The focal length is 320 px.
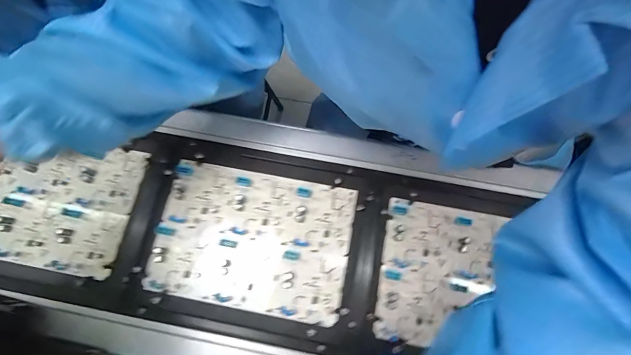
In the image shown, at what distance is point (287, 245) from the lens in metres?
0.454

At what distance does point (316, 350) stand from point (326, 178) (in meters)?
0.232

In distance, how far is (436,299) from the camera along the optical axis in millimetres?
435

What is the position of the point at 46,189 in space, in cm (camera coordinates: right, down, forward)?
(-39.1, 1.7, 46.9)

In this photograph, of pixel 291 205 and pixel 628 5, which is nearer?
pixel 628 5

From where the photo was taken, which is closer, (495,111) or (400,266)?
(495,111)

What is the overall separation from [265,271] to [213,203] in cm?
12.3

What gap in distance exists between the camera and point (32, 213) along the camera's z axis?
462mm

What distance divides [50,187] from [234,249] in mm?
288

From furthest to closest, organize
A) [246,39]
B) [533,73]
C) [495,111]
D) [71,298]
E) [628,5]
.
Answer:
[71,298] → [246,39] → [495,111] → [533,73] → [628,5]

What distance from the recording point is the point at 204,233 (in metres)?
0.456

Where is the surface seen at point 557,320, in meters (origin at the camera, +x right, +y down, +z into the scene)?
(0.145, 0.085, 0.193)

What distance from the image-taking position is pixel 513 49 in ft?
0.587

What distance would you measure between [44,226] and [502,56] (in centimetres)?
58.1

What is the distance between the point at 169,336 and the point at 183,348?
2.4 centimetres

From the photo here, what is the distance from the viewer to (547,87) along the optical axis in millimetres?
173

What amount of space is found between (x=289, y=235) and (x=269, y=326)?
12.0 cm

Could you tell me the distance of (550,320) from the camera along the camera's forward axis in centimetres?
19.5

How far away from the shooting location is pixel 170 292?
43.4 cm

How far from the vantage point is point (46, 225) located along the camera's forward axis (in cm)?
45.9

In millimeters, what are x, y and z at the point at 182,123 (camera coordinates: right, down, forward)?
(-199, -81, 484)

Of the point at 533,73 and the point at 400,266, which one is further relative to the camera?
the point at 400,266

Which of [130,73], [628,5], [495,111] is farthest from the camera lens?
[130,73]
